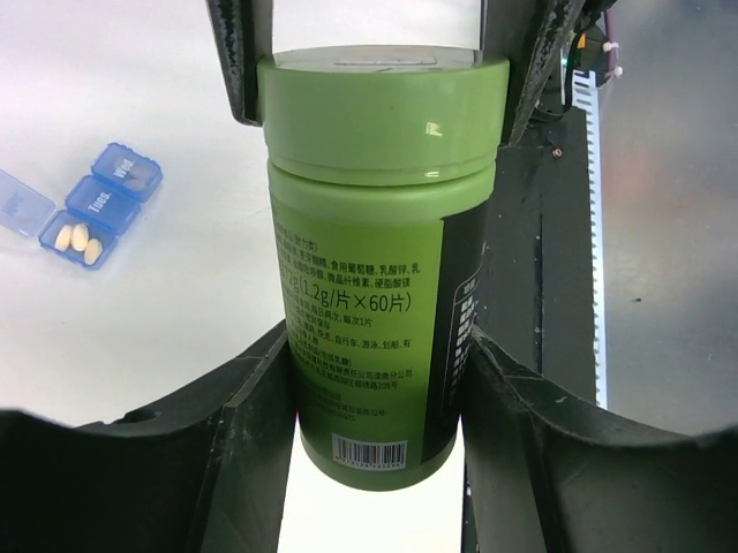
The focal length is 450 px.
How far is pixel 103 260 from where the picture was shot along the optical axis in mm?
309

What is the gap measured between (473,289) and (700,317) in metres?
0.443

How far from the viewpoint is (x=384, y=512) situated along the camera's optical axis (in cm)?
32.8

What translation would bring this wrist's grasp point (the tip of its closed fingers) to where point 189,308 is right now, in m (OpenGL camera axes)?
(-0.133, -0.003, -0.172)

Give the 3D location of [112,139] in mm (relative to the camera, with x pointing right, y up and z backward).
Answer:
(-195, 102, -332)

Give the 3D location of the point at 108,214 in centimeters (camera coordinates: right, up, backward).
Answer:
(-17.9, 4.2, -30.1)

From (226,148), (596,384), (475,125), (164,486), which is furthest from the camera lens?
(596,384)

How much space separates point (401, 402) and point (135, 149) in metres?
0.321

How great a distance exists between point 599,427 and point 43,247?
1.113 feet

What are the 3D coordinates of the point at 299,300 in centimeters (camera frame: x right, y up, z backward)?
(-1.6, -0.5, -9.8)

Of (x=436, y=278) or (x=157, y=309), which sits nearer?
(x=436, y=278)

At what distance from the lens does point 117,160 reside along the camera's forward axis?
308 mm

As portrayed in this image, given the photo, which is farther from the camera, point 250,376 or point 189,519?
point 250,376

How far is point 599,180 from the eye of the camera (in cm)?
43.6

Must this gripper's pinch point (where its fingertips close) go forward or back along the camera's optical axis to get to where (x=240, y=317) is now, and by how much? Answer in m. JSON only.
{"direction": "forward", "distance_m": 0.180}

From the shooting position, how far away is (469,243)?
0.091m

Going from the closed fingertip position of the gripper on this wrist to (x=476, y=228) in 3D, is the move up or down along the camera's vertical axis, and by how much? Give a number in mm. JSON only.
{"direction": "up", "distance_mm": 29}

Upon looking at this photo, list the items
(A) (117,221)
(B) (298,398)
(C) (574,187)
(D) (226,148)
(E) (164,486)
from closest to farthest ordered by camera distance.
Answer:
(E) (164,486) < (B) (298,398) < (A) (117,221) < (D) (226,148) < (C) (574,187)

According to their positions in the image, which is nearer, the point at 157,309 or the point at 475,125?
the point at 475,125

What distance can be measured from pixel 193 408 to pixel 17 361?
0.291 m

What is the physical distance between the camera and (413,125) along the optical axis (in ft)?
0.236

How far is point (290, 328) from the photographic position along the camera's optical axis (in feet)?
0.359

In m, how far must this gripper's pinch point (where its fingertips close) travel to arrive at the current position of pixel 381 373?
0.051

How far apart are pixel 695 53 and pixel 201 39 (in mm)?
533

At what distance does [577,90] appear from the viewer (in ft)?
1.492

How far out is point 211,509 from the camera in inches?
2.72
